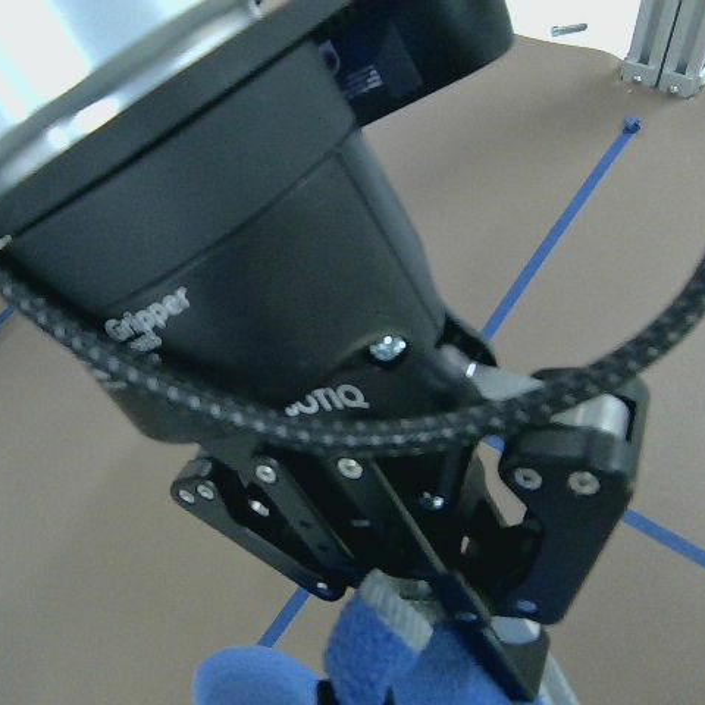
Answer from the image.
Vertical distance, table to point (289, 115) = 40.9 cm
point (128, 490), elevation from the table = 0.0 cm
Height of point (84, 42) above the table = 42.8 cm
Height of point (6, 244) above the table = 40.6 cm
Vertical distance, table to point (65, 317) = 39.6 cm
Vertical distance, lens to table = 48.3 cm
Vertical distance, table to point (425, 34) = 37.8 cm
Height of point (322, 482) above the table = 34.4 cm
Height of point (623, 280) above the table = 0.0 cm
